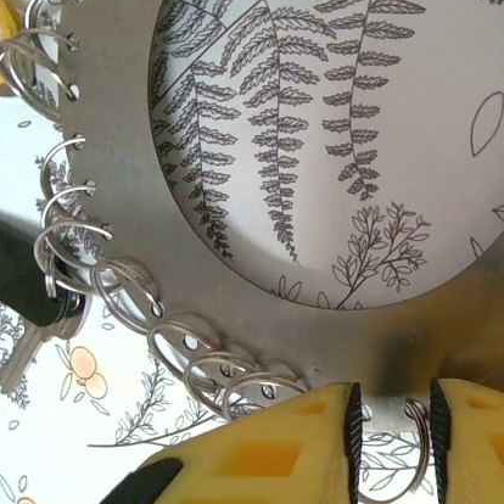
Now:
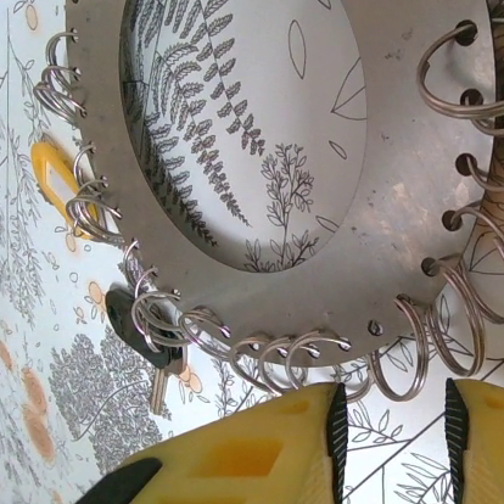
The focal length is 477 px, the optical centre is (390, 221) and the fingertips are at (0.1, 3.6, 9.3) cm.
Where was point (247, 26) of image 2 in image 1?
[429, 57]
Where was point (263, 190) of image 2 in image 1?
[343, 237]
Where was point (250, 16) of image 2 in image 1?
[439, 49]
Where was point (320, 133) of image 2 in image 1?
[464, 223]
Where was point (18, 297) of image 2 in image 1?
out of view
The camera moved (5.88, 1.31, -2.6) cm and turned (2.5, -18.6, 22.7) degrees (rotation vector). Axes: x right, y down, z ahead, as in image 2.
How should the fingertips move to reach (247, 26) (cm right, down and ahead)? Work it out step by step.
In image 1: (429, 57)
Lens distortion: small
Corrected for the turn = (429, 57) rotated by (-2.5, 18.6, -22.7) degrees = (521, 37)
Shift in x = 521 − 247 = 274 px
Pixels from centre = 521 − 390 = 131 px
Depth = (focal length × move right − pixels from centre × move ahead) ÷ shift = (477 × 5.88 − 131 × (-2.6)) ÷ 274 = (2804.76 − (-340.6)) ÷ 274 = 3145.36 ÷ 274 = 11.5 cm
Right of the camera = (x − centre x) × depth ÷ focal length = (247 − 390) × 11.5 ÷ 477 = -3.4 cm
Down from the camera = (y − centre y) × depth ÷ focal length = (26 − 221) × 11.5 ÷ 477 = -4.7 cm
Offset = (right, down, depth) − fingertips = (-3.4, -4.7, 11.5) − (0.1, 3.6, 9.3) = (-3.5, -8.3, 2.2) cm
Between the fingers? no
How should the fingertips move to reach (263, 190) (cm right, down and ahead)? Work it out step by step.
In image 1: (343, 237)
Lens distortion: small
Corrected for the turn = (343, 237) rotated by (-2.5, 18.6, -22.7) degrees = (510, 244)
Shift in x = 510 − 263 = 247 px
Pixels from centre = 510 − 390 = 120 px
Depth = (focal length × move right − pixels from centre × move ahead) ÷ shift = (477 × 5.88 − 120 × (-2.6)) ÷ 247 = (2804.76 − (-312)) ÷ 247 = 3116.76 ÷ 247 = 12.6 cm
Right of the camera = (x − centre x) × depth ÷ focal length = (263 − 390) × 12.6 ÷ 477 = -3.4 cm
Down from the camera = (y − centre y) × depth ÷ focal length = (190 − 221) × 12.6 ÷ 477 = -0.8 cm
Offset = (right, down, depth) − fingertips = (-3.4, -0.8, 12.6) − (0.1, 3.6, 9.3) = (-3.5, -4.4, 3.3) cm
Between the fingers? no
